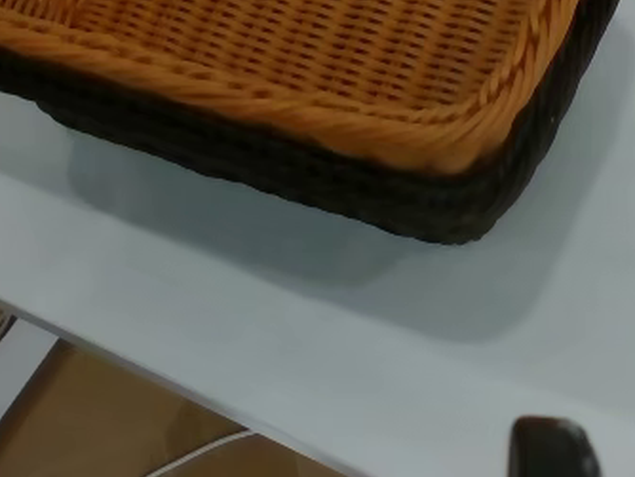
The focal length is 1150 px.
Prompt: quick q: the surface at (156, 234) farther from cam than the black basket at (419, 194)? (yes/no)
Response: Yes

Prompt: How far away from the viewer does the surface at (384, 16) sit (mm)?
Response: It's 524mm away.

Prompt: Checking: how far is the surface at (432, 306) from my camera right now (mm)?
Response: Somewhere near 519mm.

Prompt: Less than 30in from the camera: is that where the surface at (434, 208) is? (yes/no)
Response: Yes

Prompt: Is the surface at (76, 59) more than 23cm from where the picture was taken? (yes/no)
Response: Yes

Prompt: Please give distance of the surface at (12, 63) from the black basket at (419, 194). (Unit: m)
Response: About 0.179m, straight-line.

